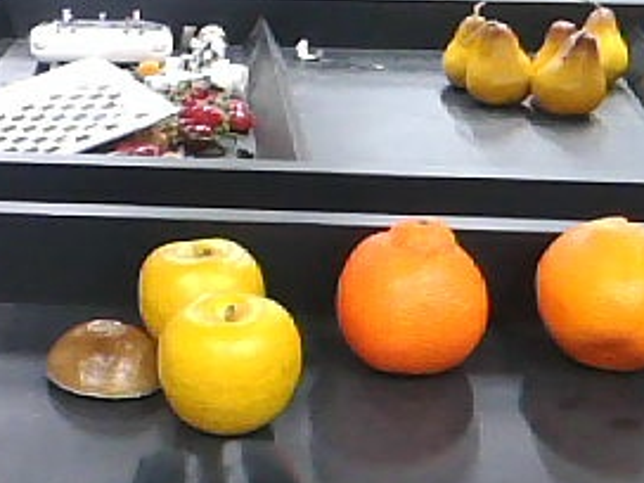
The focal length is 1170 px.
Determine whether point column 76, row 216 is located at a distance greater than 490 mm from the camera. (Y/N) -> Y
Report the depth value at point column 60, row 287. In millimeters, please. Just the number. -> 849
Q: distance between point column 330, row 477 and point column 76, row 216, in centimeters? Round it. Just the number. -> 29
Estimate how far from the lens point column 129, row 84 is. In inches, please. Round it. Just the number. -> 48
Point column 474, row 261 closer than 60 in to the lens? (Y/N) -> Y
